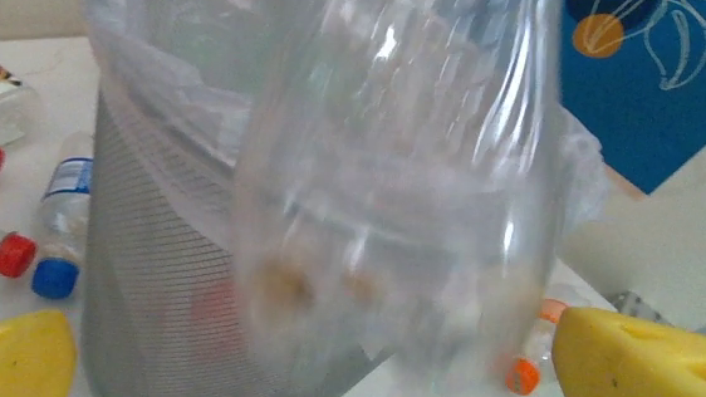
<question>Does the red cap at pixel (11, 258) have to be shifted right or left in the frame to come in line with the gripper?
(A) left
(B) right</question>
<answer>B</answer>
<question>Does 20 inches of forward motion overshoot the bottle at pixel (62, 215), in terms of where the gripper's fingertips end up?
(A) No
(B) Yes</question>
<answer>B</answer>
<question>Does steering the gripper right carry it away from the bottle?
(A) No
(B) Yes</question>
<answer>B</answer>
